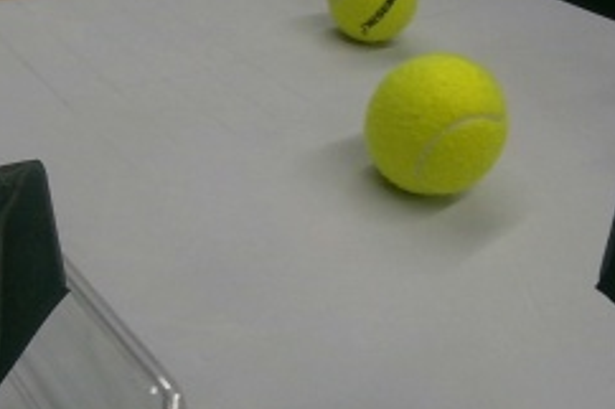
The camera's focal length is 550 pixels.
Query: Would you mind estimating how wide the tennis ball at pixel (435, 120) is? Measure in meters. A rough figure will do.
Result: From the image, the width of the tennis ball at pixel (435, 120) is estimated at 0.06 metres.
Query: What's the camera depth reading for the tennis ball at pixel (435, 120)? Measure in meters. A rough figure will do.
Result: From the viewpoint of this photo, the tennis ball at pixel (435, 120) is 0.24 metres away.
